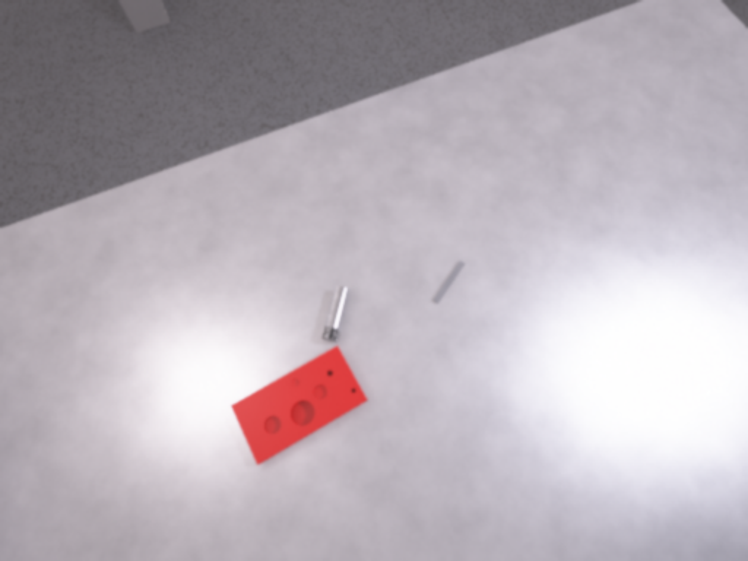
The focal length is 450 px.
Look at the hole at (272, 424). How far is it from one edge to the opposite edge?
~2 cm
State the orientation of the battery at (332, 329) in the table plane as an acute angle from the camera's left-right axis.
~78°
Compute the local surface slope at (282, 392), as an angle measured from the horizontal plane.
~0°
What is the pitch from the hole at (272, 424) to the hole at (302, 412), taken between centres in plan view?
~4 cm
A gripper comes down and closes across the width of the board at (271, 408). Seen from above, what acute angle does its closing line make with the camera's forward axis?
~30°
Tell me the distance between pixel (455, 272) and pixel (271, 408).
~29 cm
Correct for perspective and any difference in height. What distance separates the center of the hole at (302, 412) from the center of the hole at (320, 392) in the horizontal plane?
~3 cm
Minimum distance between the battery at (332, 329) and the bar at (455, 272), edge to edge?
~11 cm
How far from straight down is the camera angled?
~20°
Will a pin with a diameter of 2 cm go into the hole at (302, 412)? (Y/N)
Y
